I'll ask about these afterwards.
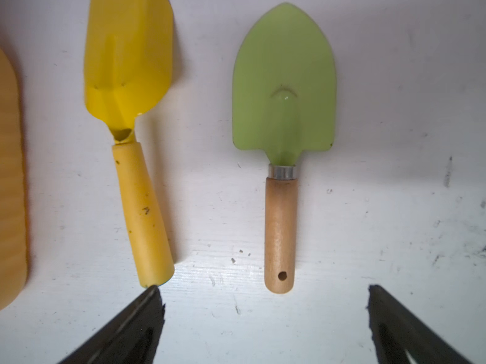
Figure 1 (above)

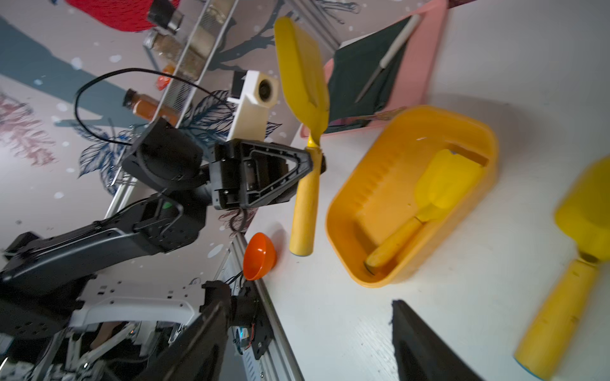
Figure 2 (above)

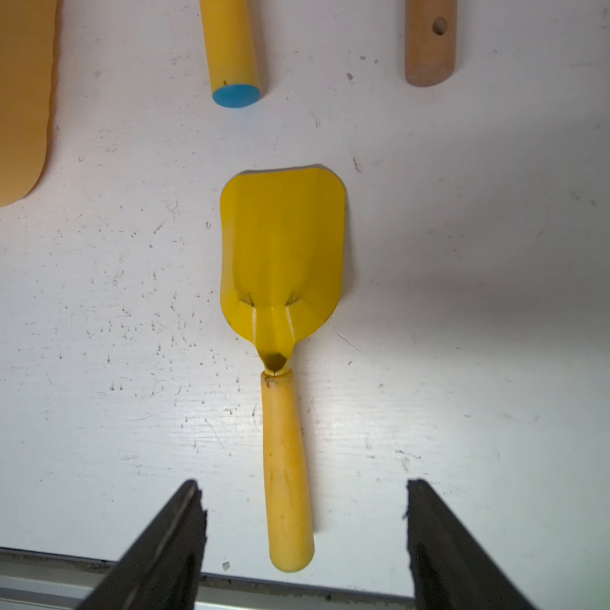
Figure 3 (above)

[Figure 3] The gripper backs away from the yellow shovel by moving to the right.
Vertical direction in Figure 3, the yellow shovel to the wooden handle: down.
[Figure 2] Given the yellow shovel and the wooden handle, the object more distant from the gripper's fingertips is the yellow shovel.
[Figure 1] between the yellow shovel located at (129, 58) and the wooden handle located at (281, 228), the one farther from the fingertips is the yellow shovel.
